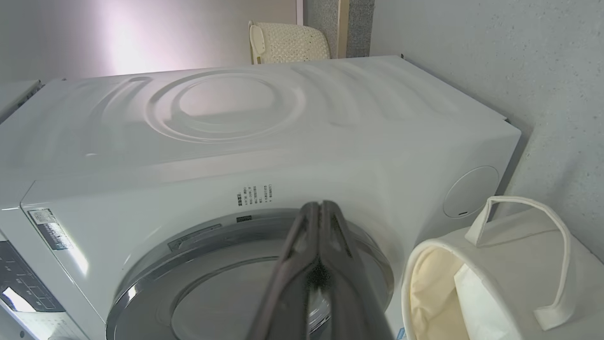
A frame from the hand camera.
The z-distance from the camera to point x=573, y=39 is 35 cm.
Point x=27, y=206 lies at roughly 32 cm from the camera.
Seen from the camera, point x=152, y=194 lies at a depth of 34 cm.
The z-distance from the camera to point x=144, y=201 is 34 cm.
Seen from the camera, point x=200, y=195 lies at a depth of 35 cm.
Taking depth into account, point x=573, y=39 and point x=152, y=194 are 52 cm apart.
